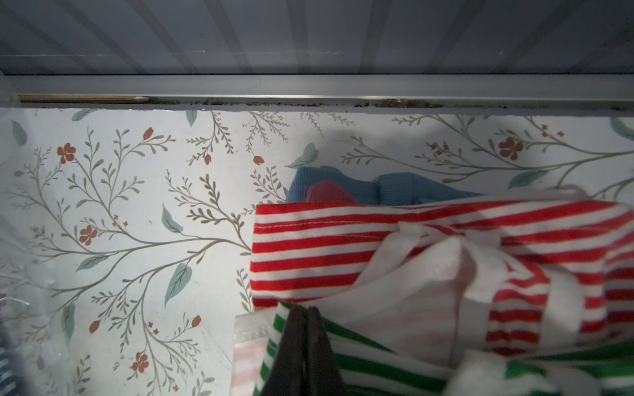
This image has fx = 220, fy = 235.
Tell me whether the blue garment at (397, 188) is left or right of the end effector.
right
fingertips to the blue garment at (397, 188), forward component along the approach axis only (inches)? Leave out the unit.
2.7
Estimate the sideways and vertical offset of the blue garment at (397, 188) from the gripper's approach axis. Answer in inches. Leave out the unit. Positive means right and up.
2.3, 1.0
